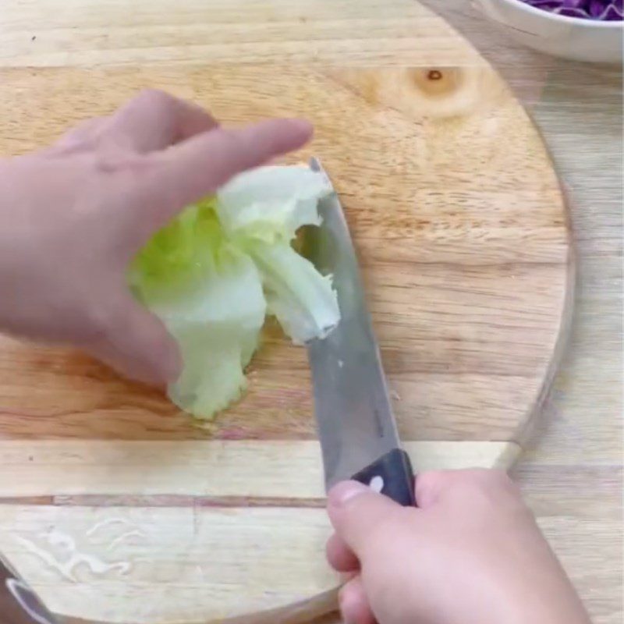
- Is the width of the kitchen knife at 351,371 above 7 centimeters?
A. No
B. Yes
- A
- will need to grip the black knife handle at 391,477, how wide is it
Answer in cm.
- 2.7 centimeters
